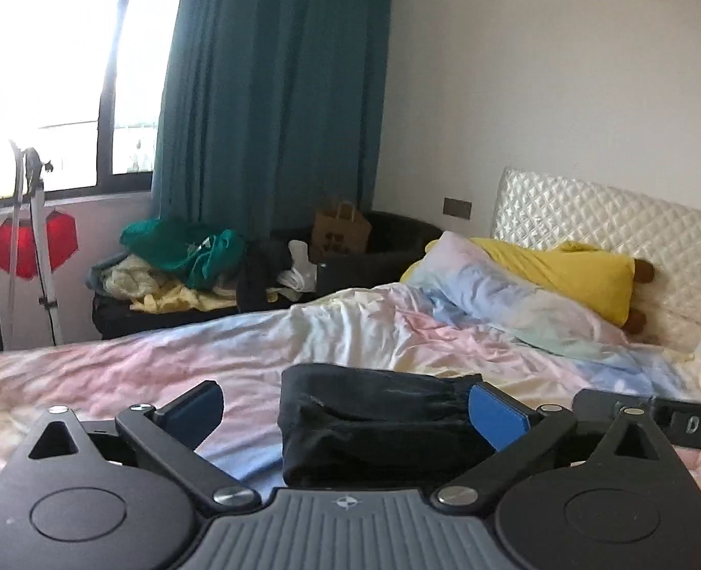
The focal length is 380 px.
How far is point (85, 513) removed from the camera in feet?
0.149

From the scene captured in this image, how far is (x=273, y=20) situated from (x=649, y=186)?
201.0cm

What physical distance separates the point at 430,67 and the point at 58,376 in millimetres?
2249

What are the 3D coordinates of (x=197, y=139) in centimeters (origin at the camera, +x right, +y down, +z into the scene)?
(-77.1, -74.0, 173.8)

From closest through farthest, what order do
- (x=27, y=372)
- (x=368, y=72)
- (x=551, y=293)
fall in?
1. (x=27, y=372)
2. (x=551, y=293)
3. (x=368, y=72)

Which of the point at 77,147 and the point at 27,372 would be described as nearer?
the point at 27,372

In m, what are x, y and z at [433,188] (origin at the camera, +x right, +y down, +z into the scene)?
(0.467, -0.543, 2.076)

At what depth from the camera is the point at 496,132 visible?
5.559 ft

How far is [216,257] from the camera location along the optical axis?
5.120 ft

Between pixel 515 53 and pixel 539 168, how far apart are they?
0.619 metres

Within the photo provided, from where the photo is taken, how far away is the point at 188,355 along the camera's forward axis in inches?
30.85

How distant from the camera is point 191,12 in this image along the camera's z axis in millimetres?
1474

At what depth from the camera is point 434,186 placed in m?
2.066

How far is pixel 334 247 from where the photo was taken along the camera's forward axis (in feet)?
6.868

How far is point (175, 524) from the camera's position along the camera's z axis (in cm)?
4.9

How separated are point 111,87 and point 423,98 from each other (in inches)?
69.78

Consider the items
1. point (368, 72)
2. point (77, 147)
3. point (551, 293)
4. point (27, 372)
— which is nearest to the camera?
point (27, 372)

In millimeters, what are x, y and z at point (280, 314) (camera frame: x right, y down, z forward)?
(-185, 78, 1008)

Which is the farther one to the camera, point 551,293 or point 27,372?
point 551,293

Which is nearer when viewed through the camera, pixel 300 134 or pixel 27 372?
pixel 27 372

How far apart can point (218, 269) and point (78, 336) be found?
2.951 ft

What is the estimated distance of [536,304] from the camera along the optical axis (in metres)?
1.032

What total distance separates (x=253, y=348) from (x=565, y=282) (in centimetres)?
96.5
